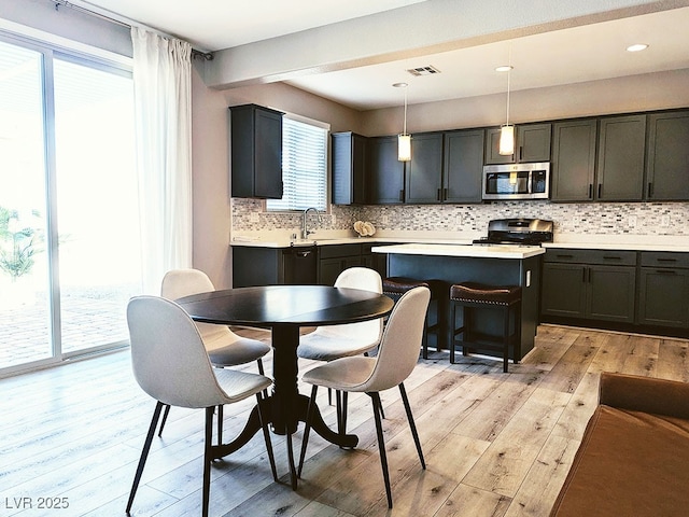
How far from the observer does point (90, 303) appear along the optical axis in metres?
4.15

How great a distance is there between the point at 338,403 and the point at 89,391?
1.78m

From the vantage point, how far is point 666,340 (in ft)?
16.2

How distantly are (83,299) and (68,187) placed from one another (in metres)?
0.88

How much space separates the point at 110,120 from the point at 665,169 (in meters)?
5.24

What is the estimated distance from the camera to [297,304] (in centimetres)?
242

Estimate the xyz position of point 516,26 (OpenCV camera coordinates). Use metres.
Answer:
(1.10, -1.48, 3.28)

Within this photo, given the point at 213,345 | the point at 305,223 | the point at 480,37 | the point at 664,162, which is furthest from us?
the point at 305,223

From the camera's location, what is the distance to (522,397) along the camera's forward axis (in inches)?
130

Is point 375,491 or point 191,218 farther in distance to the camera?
point 191,218

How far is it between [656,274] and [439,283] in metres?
2.26

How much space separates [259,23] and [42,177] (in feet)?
6.60

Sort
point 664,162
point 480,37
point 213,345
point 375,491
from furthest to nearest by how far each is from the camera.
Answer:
point 664,162
point 480,37
point 213,345
point 375,491

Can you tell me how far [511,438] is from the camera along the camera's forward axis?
2.66 meters

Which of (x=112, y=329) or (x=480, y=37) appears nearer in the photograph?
(x=480, y=37)

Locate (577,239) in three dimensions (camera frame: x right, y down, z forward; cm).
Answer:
(268, -22, 590)

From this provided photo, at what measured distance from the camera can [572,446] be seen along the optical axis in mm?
2568

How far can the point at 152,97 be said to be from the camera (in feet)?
14.0

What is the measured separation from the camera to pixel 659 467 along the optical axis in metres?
1.44

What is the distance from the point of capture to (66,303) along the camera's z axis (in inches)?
156

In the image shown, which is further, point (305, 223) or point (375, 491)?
point (305, 223)

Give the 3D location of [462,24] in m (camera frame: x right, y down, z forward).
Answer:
(0.79, -1.58, 3.46)

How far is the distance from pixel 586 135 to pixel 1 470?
5.71m
